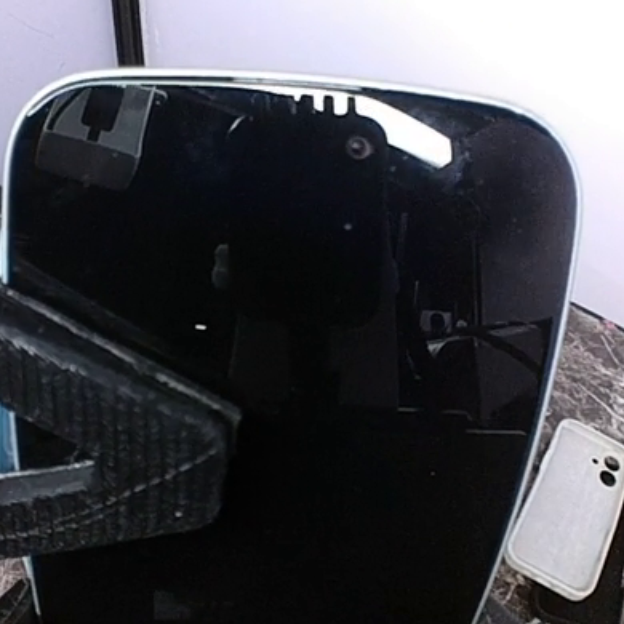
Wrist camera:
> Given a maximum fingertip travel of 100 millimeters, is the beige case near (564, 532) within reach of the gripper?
Nope
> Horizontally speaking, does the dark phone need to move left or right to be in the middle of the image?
Left
